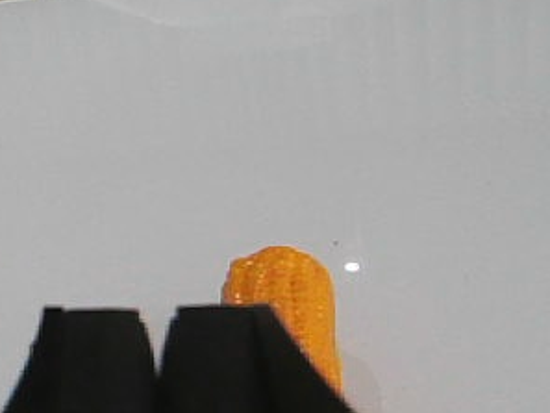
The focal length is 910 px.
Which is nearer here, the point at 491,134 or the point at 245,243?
the point at 245,243

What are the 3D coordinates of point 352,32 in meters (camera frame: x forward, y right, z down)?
(0.699, 0.059, -0.132)

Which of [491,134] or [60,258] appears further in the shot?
[491,134]

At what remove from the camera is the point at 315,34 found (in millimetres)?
703

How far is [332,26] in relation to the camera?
716 mm

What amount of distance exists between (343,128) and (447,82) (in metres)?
0.087

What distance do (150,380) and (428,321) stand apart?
315mm

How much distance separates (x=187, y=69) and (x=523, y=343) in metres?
0.360

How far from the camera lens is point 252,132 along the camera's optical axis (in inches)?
22.52

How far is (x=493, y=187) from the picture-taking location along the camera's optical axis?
492 mm

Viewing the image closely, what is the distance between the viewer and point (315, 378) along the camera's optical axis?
0.329 feet

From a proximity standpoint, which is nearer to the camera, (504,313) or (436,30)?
(504,313)

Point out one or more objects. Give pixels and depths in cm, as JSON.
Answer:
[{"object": "corn", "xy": [293, 302], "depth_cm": 35.3}]

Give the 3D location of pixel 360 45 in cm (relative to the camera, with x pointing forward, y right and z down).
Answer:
(67.6, 6.2, -11.8)

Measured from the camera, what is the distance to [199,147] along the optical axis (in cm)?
56.2

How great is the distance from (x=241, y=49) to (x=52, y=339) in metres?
0.602

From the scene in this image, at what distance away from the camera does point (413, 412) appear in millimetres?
361

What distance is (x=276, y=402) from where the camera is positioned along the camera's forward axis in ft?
0.310
